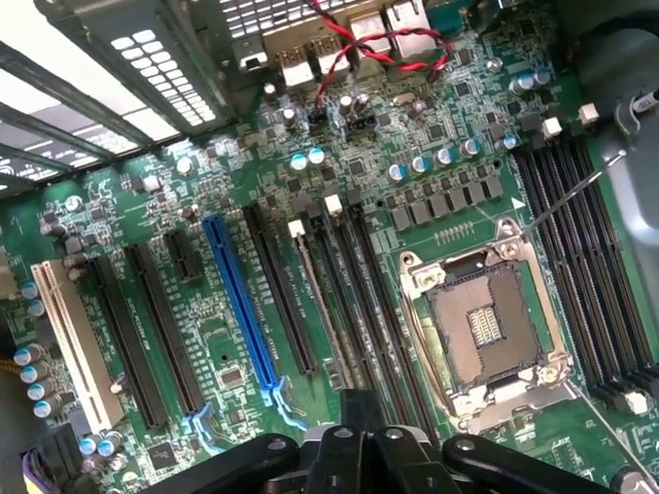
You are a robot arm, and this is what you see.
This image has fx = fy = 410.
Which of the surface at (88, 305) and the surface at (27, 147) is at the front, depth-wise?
surface at (27, 147)
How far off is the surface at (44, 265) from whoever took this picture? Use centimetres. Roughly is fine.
19
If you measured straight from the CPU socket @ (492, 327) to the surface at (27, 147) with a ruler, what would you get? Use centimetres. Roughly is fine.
23
